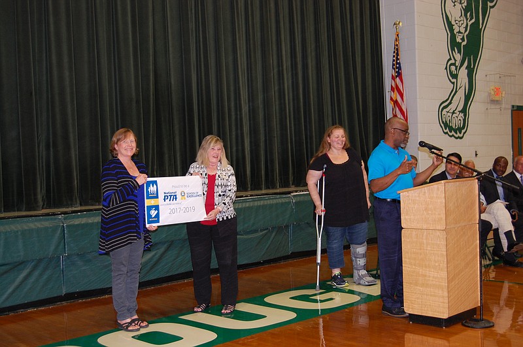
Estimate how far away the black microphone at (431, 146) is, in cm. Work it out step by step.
Opposite edges: (418, 142), (442, 151)
Real span parallel to the image plane: about 17.3 cm
Span in the image = sqrt((442 - 418)^2 + (151 - 142)^2) = 26 px
Focal length: about 580 px
Distance from the camera = focal length * real span / span in the image = 580 * 17.3 / 26 = 385.9 cm
